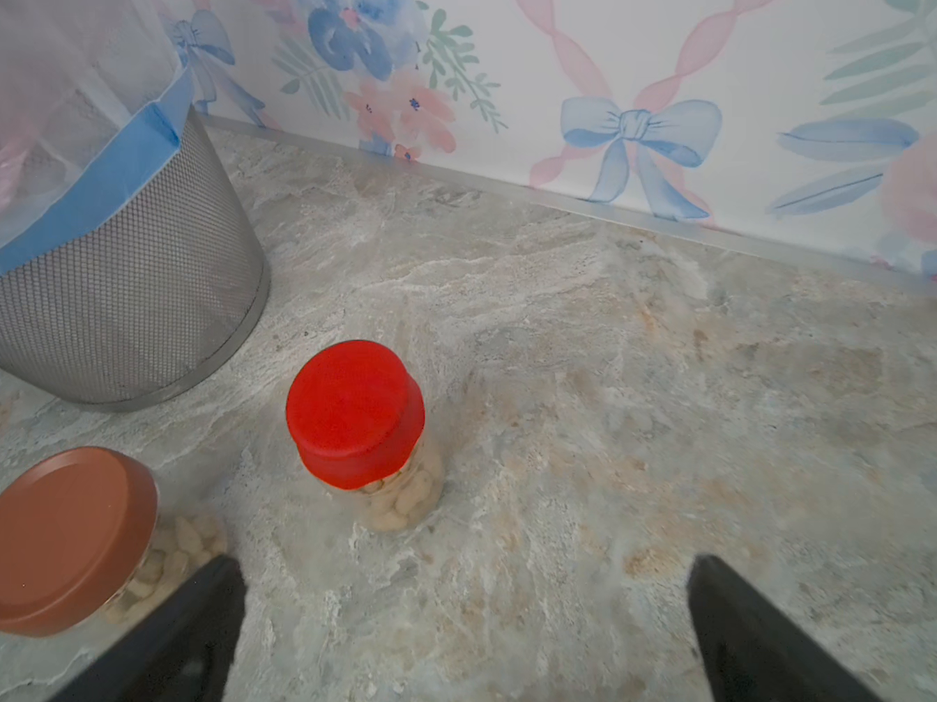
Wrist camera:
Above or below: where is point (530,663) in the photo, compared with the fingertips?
below

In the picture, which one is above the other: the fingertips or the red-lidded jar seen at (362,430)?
the red-lidded jar seen at (362,430)

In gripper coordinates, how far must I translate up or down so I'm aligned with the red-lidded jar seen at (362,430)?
2.5 inches down

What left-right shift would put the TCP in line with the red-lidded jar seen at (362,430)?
2.2 inches to the left

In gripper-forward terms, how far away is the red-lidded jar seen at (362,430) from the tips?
4.7 inches

